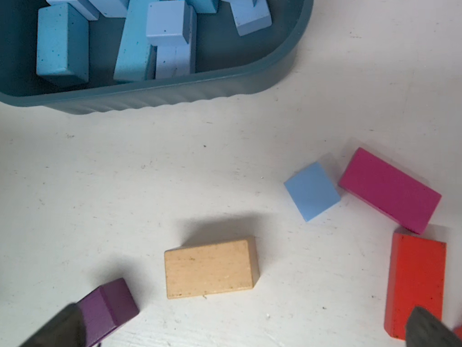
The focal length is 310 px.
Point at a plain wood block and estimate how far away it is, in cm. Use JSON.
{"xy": [218, 267], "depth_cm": 20.3}
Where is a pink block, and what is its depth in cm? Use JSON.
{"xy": [373, 180], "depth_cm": 21.1}
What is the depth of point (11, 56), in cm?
24.1
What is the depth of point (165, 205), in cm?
24.7
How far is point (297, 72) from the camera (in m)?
0.25
